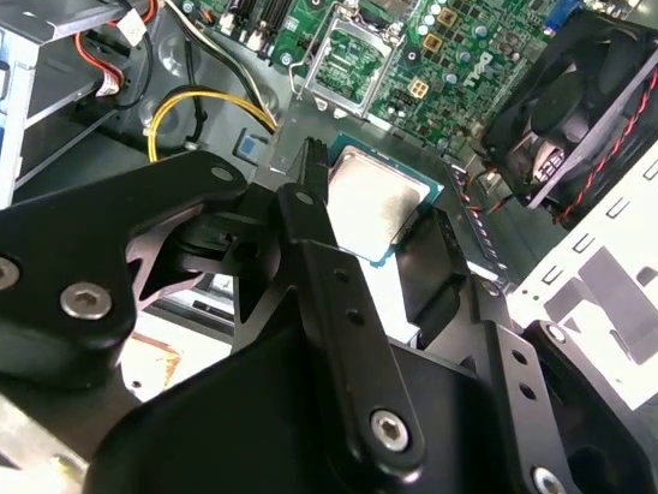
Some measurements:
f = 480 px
which one closer to camera, the socket seen at (353, 53) or the round black fan seen at (566, 102)? Tell me briefly. That's the round black fan.
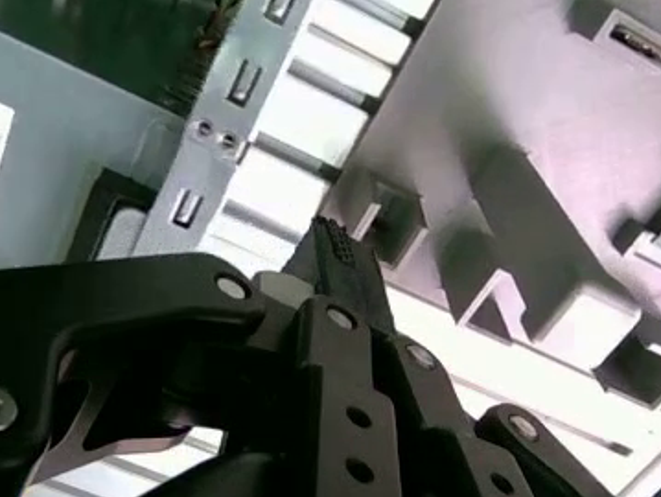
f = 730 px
which one closer to camera, the spot at (604, 216) or the spot at (260, 109)? Tell me briefly. That's the spot at (260, 109).
